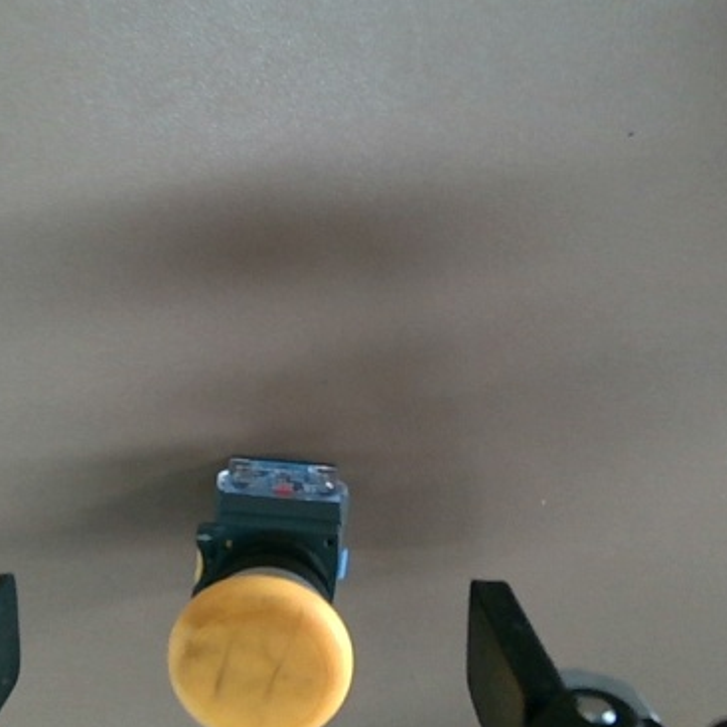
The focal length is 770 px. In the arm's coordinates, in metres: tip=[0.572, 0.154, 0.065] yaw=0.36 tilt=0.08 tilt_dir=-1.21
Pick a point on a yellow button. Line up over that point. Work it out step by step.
Yellow button: at (261, 660)
Going straight down, the gripper lands at: (250, 600)
Error right in the picture ~ 0.003 m
Error up in the picture ~ -0.009 m
Picture right, in the arm's axes = (cos(yaw), sin(yaw)) = (cos(0.36), sin(0.36)) = (0.936, 0.352)
Picture up, in the arm's axes = (-sin(yaw), cos(yaw)) = (-0.352, 0.936)
Move = error right * picture right + error up * picture up = 0.003 * (0.936, 0.352) + (-0.009) * (-0.352, 0.936) = (0.006, -0.007) m
Target = tip + move = (0.572, 0.154) + (0.006, -0.007) = (0.578, 0.147) m
Distance to move = sqrt(0.006**2 + (-0.007)**2) = 0.009 m
Lined up before moving (within 0.02 m)? 0.009 < 0.02, so yes
